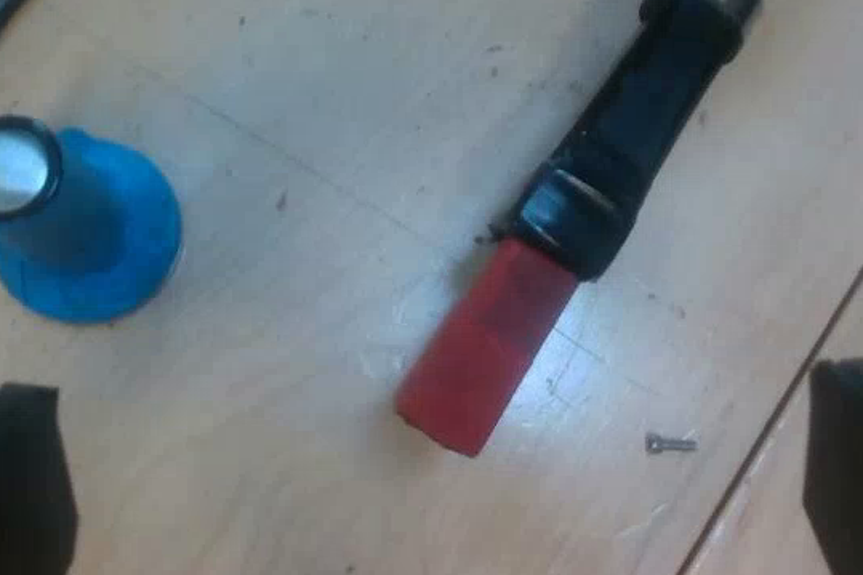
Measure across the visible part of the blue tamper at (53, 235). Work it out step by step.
Real size ≈ 4.8 cm
Edge pixels: (27, 305), (90, 137)
Size in the image = √((90 - 27)² + (305 - 137)²) = 179 px
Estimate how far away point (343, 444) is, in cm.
26.5
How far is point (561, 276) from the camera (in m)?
0.225
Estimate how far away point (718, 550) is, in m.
0.263
